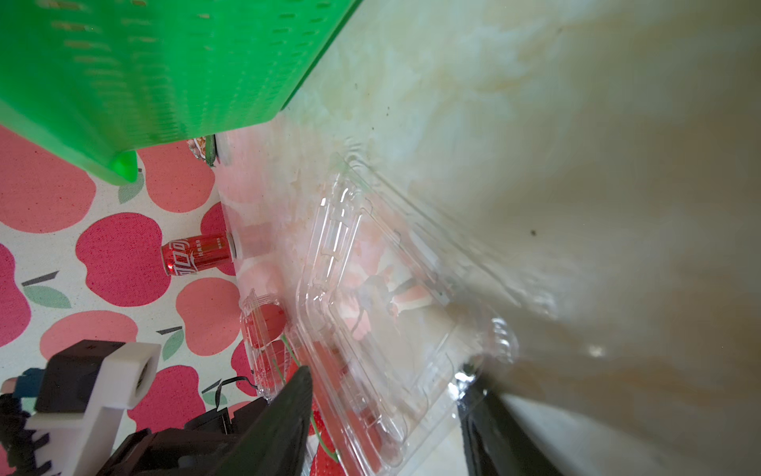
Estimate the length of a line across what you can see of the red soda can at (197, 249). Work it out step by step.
Actual size ~ 6.4 cm
Edge pixels: (195, 236), (201, 270)
Size in the image = sqrt((201 - 195)**2 + (270 - 236)**2) = 35 px
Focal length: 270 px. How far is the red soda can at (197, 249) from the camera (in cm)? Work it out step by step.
Depth = focal length * actual size / size in the image = 270 * 6.4 / 35 = 49.4 cm
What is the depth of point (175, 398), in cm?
65.3
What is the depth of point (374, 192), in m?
0.120
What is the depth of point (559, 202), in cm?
6.3
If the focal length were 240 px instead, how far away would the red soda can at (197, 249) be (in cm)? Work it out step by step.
Depth = focal length * actual size / size in the image = 240 * 6.4 / 35 = 43.9 cm
